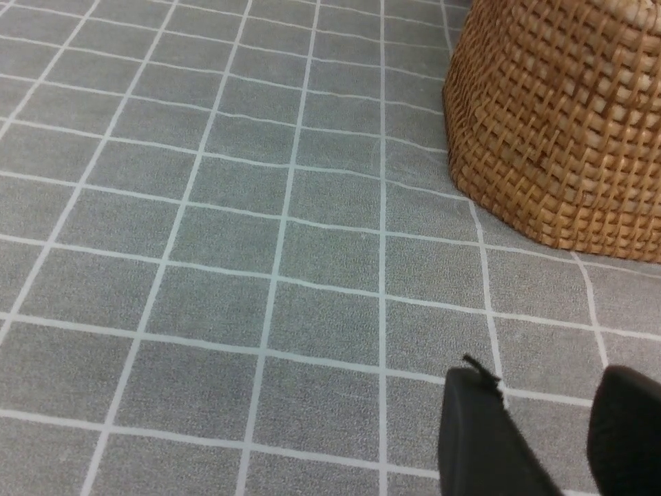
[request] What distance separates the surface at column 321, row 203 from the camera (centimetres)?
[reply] 29.5 cm
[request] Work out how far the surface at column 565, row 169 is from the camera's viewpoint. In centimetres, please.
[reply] 28.1 cm
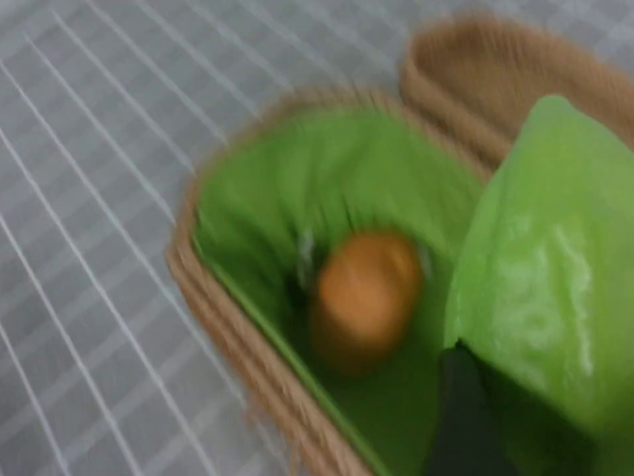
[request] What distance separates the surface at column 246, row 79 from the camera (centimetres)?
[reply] 56.7 cm
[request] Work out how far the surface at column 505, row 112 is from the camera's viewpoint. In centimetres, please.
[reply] 45.8 cm
